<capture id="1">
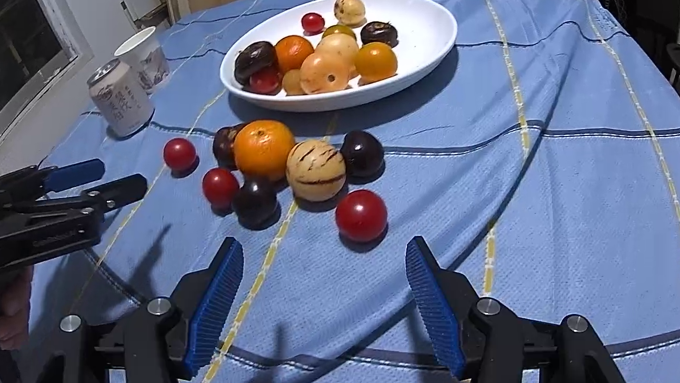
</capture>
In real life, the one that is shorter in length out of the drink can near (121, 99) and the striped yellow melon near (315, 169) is the striped yellow melon.
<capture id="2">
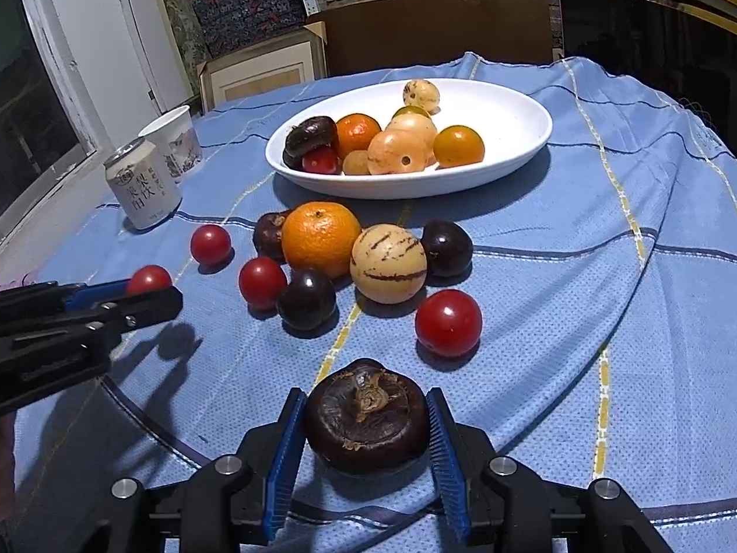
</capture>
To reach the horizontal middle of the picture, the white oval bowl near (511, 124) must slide left.
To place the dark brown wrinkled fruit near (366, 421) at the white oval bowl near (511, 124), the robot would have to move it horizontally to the right in the image.
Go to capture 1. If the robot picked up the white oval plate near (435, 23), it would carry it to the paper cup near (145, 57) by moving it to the left in the frame.
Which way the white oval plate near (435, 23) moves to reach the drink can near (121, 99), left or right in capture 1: left.
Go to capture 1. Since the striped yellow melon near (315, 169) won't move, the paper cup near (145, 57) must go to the right in the image to meet it.
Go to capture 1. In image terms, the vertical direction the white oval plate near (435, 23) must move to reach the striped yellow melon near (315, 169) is down.
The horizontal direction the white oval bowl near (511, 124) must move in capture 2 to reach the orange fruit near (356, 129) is left.
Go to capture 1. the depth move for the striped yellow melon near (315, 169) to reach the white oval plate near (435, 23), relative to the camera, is farther
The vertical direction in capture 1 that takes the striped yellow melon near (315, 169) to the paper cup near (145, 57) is up.
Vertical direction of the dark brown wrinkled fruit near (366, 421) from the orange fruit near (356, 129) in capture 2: down
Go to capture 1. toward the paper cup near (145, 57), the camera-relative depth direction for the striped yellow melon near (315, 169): farther
